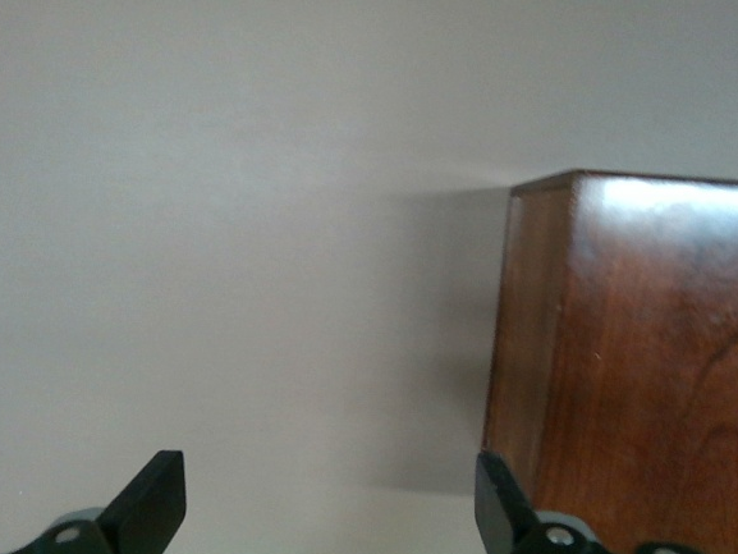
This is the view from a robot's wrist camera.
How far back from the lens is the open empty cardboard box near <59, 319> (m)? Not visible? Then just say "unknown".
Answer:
unknown
